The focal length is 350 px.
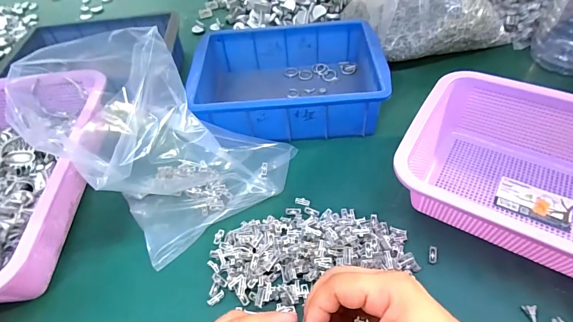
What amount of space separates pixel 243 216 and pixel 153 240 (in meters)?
0.094

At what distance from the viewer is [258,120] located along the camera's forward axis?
1.391 feet

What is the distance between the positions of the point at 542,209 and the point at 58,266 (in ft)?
1.629

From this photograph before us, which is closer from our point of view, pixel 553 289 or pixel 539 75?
pixel 553 289

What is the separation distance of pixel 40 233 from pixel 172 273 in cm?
11.9

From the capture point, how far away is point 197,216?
0.379 meters

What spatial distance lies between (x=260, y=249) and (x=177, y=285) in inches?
3.44

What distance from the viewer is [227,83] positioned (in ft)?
1.758

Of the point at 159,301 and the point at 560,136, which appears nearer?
the point at 159,301

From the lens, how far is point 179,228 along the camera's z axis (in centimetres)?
36.9

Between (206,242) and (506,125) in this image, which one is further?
(506,125)

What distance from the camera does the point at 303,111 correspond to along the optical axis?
0.413 meters

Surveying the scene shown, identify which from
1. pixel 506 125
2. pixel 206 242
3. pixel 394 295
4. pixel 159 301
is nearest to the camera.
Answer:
pixel 394 295

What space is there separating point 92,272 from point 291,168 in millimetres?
238

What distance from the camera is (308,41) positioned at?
512 mm

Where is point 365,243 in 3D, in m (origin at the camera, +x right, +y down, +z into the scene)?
(0.075, 0.078, 0.328)

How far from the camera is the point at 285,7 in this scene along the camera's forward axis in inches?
24.07

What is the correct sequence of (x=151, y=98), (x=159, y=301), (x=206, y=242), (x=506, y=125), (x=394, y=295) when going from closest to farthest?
(x=394, y=295) → (x=151, y=98) → (x=159, y=301) → (x=206, y=242) → (x=506, y=125)

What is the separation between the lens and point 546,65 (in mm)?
499

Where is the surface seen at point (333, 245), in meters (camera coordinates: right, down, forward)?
(0.044, 0.079, 0.321)

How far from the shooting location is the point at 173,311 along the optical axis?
319 millimetres

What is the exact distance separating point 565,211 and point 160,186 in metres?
0.430

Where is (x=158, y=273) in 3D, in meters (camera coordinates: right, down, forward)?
(-0.127, 0.111, 0.341)
